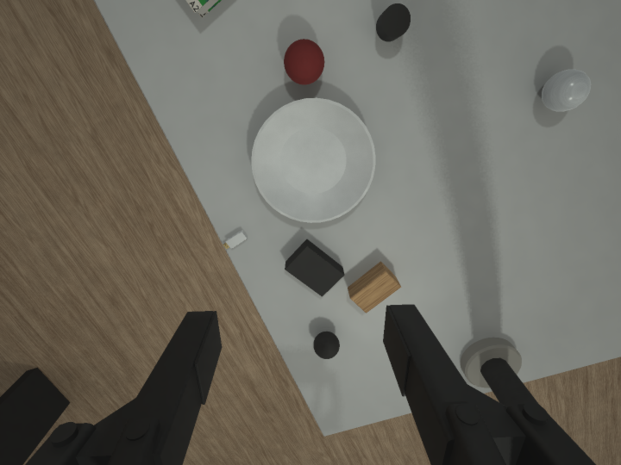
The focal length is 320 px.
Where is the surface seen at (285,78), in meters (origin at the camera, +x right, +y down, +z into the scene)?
(-0.028, -0.174, 0.367)

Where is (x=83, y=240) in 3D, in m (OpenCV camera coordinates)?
(-0.765, 0.028, 1.093)

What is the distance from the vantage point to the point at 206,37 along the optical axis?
0.35 m

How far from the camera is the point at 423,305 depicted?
0.49 m

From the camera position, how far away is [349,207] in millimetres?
403

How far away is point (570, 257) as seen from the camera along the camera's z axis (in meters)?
0.46

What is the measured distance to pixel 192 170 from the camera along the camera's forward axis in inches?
15.93

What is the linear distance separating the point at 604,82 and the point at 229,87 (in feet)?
1.41

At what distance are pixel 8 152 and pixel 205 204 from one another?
97.4cm

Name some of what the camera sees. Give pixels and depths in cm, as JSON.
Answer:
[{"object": "plug", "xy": [235, 239], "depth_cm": 43.4}, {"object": "cap", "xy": [393, 22], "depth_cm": 32.5}, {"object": "ball", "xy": [304, 61], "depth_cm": 32.2}, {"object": "block", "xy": [314, 268], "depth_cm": 43.4}, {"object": "plate", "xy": [313, 160], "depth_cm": 39.9}]

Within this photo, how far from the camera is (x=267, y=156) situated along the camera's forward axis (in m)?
0.39

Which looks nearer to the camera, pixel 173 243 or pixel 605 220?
pixel 605 220

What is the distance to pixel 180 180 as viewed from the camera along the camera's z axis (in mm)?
1020

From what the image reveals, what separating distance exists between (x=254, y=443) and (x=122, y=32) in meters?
1.66

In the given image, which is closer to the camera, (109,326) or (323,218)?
(323,218)

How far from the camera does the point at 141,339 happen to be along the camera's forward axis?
4.127 ft

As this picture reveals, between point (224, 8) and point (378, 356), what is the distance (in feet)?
1.69

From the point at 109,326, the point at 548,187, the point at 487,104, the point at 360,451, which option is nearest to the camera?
the point at 487,104
